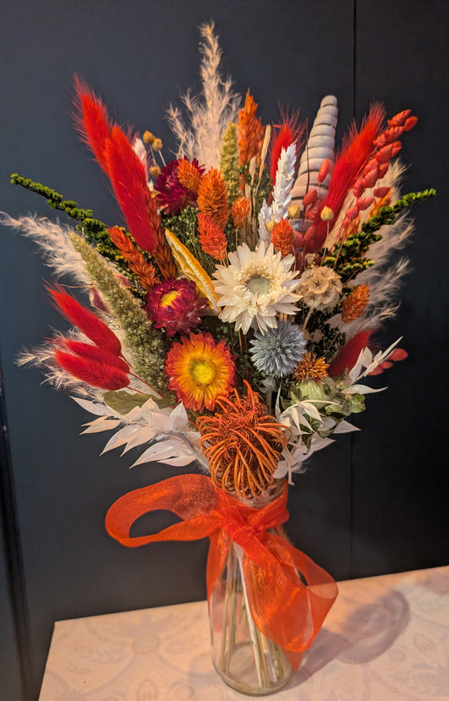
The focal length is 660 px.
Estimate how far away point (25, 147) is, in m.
0.601
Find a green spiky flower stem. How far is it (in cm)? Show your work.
Location: (128, 319)
Endpoints: (74, 233), (173, 400)
Size in pixels = sqrt((173 - 74)^2 + (400 - 233)^2) = 194 px
Actual size ≈ 14.1 cm
Distance = focal length * actual size / size in pixels = 660 * 14.1 / 194 = 48.0 cm
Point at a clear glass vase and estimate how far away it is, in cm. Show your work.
Location: (241, 629)
Endpoints: (236, 496), (248, 693)
Size in pixels = sqrt((248 - 236)^2 + (693 - 496)^2) = 197 px
Actual size ≈ 17.0 cm
Distance = focal length * actual size / size in pixels = 660 * 17.0 / 197 = 57.0 cm
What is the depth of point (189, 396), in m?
0.482
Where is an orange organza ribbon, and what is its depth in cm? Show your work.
Location: (258, 545)
Endpoints: (143, 488), (325, 616)
Size in pixels = sqrt((325 - 143)^2 + (616 - 488)^2) = 223 px
Actual size ≈ 18.3 cm
Distance = focal length * actual size / size in pixels = 660 * 18.3 / 223 = 54.2 cm
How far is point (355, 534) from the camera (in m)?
0.728
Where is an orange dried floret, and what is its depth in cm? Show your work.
Location: (243, 444)
Endpoints: (236, 390), (248, 497)
Size in pixels = sqrt((248 - 236)^2 + (497 - 390)^2) = 108 px
Actual size ≈ 7.9 cm
Distance = focal length * actual size / size in pixels = 660 * 7.9 / 108 = 48.3 cm
